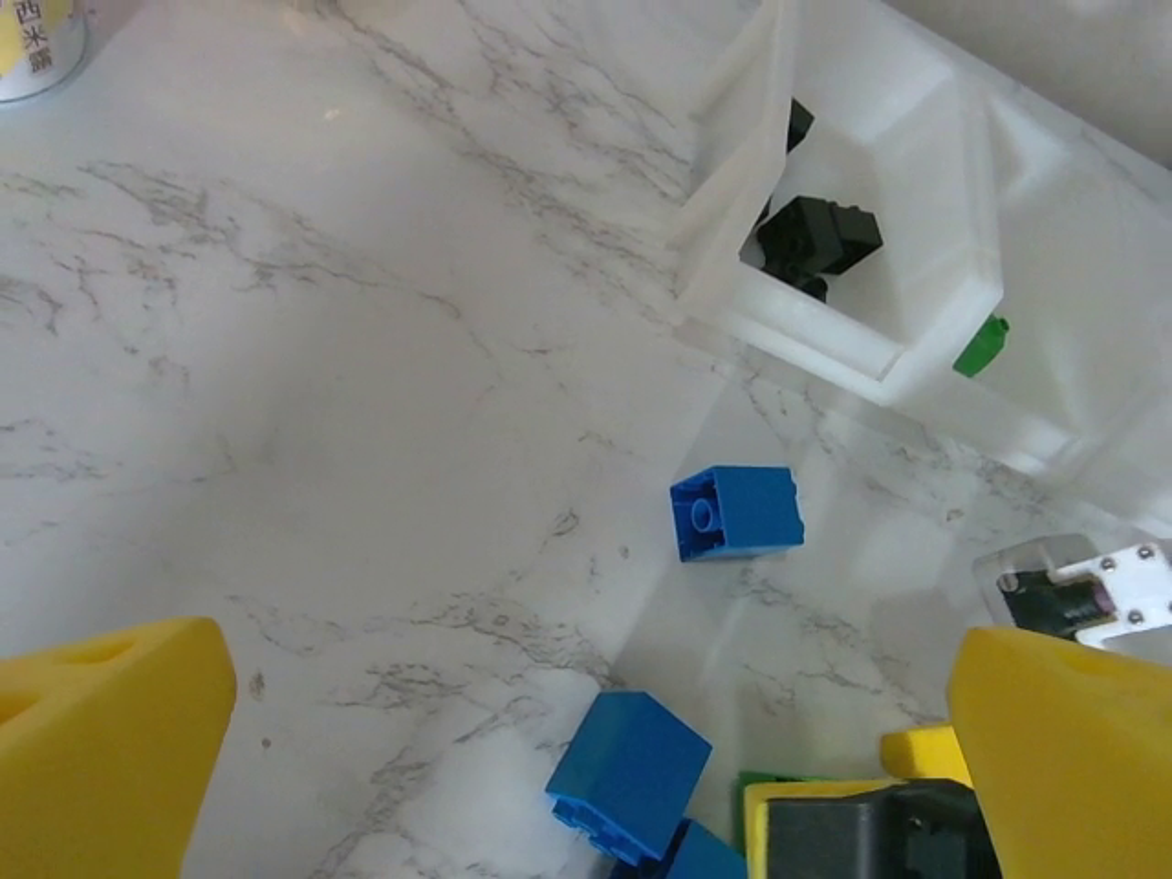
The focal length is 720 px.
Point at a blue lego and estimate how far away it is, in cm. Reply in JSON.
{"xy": [735, 511], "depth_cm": 27.0}
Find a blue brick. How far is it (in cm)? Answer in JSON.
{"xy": [693, 852], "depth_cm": 22.1}
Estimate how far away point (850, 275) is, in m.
0.379
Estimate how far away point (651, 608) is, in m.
0.276
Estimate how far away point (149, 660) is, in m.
0.077
